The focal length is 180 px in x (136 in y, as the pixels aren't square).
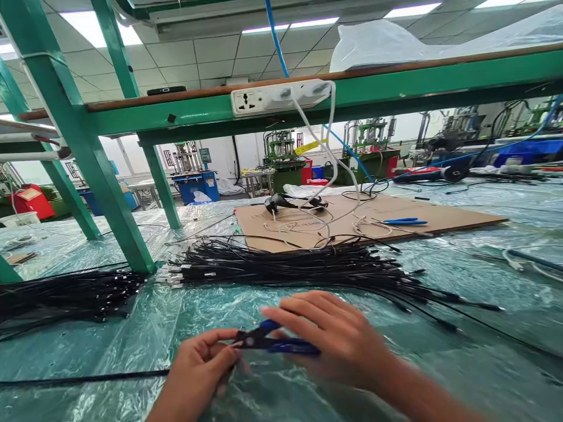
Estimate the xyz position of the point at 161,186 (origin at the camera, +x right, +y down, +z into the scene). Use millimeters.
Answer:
(-467, -130, 619)

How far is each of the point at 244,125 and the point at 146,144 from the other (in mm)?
350

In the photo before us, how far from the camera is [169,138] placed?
1.758 ft

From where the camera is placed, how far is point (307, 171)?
155.67 inches

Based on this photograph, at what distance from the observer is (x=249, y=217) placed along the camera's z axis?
838mm

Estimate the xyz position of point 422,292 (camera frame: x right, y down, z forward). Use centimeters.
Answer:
(25.0, 20.3, 43.9)

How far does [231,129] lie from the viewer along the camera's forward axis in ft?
1.873

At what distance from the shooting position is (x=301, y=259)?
0.501m

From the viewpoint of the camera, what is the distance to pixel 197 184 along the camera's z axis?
11.257 feet

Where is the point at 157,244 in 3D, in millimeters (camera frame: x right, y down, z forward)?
(-459, 172, 591)

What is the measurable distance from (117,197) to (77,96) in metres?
0.249

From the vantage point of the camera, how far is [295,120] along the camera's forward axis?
2.008 ft

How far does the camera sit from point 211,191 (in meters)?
3.427

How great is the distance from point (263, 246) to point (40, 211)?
24.389 feet

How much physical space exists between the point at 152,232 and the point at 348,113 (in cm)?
88.7

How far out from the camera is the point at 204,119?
337 millimetres
